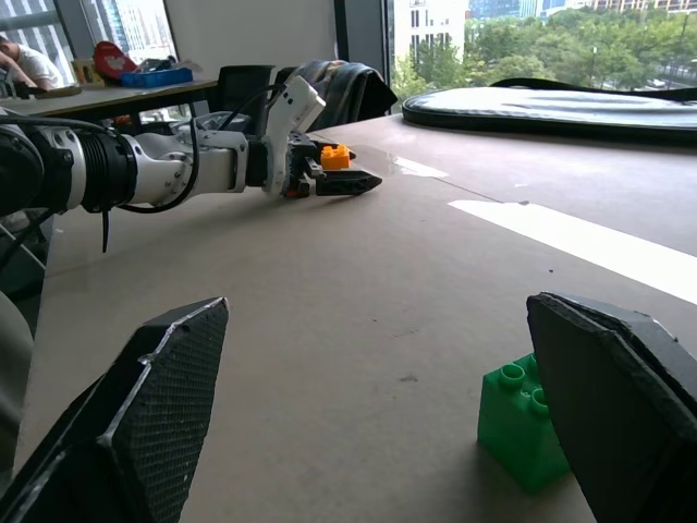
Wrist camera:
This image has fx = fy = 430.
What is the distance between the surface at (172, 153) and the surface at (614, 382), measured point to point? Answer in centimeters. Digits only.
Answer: 39.3
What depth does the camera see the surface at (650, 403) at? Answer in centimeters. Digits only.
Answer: 6.0
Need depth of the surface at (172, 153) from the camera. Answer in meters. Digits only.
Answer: 0.387
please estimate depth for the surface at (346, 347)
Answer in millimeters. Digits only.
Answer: 256
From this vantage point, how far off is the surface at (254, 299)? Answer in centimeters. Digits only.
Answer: 31.1
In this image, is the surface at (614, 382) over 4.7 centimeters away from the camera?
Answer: yes
